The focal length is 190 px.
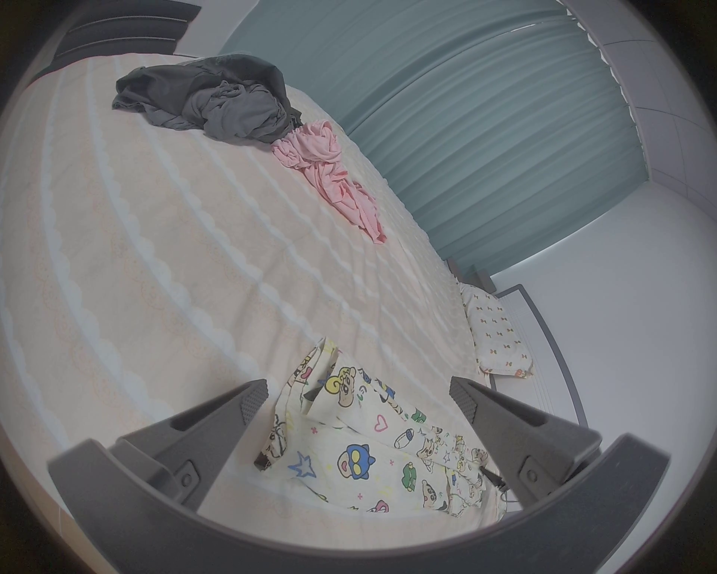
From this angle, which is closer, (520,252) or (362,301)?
(362,301)

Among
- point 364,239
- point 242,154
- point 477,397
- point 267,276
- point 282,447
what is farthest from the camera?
point 364,239

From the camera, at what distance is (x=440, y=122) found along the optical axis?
1.00 metres

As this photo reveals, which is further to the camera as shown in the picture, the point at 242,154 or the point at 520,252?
the point at 520,252

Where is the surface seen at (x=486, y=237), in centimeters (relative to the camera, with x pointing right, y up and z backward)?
(109.0, 41.4, -143.0)

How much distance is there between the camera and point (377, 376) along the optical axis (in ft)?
0.88

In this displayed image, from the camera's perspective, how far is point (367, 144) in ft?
3.92

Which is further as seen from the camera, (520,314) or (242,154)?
(520,314)

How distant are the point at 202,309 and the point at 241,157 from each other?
26.8 centimetres

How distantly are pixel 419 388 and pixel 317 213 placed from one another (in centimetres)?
39.0

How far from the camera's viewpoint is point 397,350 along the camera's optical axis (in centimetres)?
33.7

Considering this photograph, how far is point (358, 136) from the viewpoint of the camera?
1174 millimetres

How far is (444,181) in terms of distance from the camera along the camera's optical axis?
122.9 centimetres

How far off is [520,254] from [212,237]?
202.1cm

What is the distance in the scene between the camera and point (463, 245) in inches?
60.25

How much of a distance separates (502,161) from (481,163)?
166mm

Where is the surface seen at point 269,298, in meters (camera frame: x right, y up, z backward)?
(-0.097, -0.012, -0.202)

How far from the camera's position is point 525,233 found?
127.8cm

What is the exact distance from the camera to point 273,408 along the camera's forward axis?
149 mm

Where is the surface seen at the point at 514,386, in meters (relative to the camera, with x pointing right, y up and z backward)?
(0.877, -0.556, -0.819)

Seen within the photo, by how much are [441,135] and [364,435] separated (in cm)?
158.4

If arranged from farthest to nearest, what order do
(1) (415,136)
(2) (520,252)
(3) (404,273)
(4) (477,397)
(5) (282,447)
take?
1. (2) (520,252)
2. (1) (415,136)
3. (3) (404,273)
4. (5) (282,447)
5. (4) (477,397)

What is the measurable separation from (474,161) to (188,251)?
5.274ft
